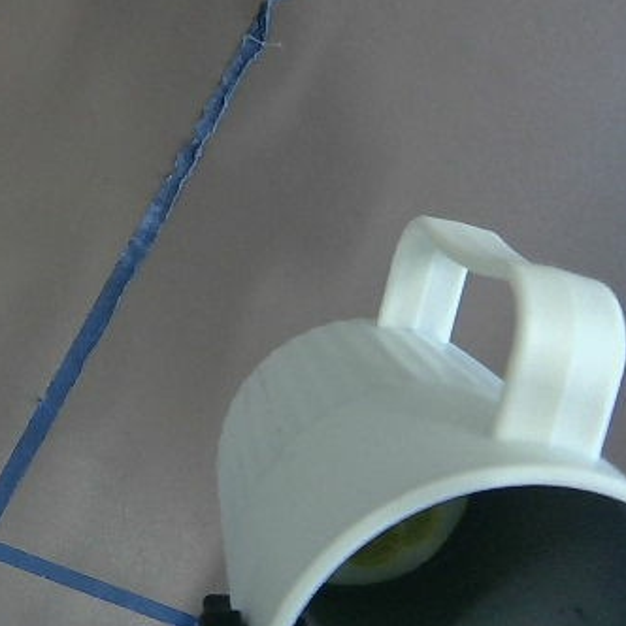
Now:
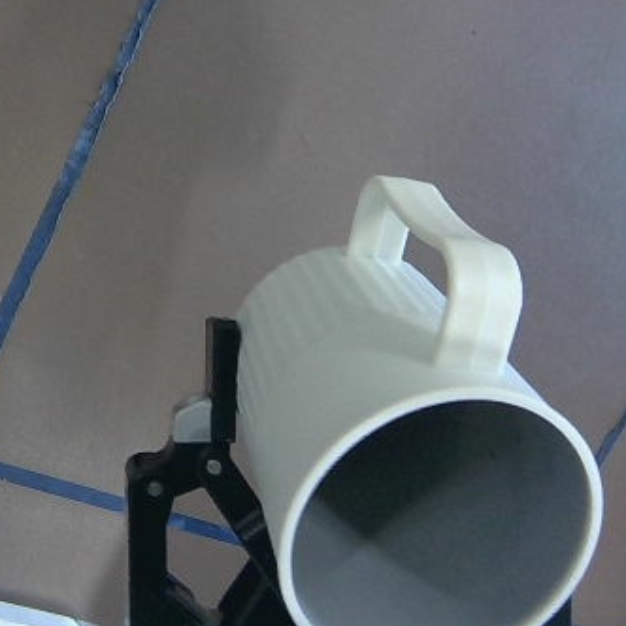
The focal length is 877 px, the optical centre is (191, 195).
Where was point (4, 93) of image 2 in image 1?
[65, 160]
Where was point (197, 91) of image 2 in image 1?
[288, 170]
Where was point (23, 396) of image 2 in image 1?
[67, 491]
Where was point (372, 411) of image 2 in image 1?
moved
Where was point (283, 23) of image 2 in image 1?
[398, 97]
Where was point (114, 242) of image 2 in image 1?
[179, 332]
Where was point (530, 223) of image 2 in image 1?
out of view
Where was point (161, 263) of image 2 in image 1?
[232, 359]
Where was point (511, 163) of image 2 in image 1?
out of view
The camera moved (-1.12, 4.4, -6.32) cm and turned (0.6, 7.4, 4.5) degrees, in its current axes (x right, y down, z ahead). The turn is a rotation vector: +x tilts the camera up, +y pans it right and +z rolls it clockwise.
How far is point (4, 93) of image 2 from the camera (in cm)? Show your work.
Match in image 1: (65, 160)
Lens distortion: small
With the camera's turn undone = (65, 160) rotated by (-0.6, -7.4, -4.5) degrees = (-55, 183)
Parallax in y = 183 - 93 = 90 px
Pixels from centre = 183 - 195 = -12 px
Depth = (focal length × move down - pixels from centre × move ahead) / parallax = (877 × 4.4 - (-12) × (-6.32)) / 90 = (3858.8 - 75.84) / 90 = 3782.96 / 90 = 42.0 cm
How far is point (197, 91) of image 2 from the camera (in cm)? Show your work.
Match in image 1: (288, 170)
Lens distortion: small
With the camera's turn undone = (288, 170) rotated by (-0.6, -7.4, -4.5) degrees = (173, 176)
Parallax in y = 176 - 91 = 85 px
Pixels from centre = 176 - 195 = -19 px
Depth = (focal length × move down - pixels from centre × move ahead) / parallax = (877 × 4.4 - (-19) × (-6.32)) / 85 = (3858.8 - 120.08) / 85 = 3738.72 / 85 = 44.0 cm
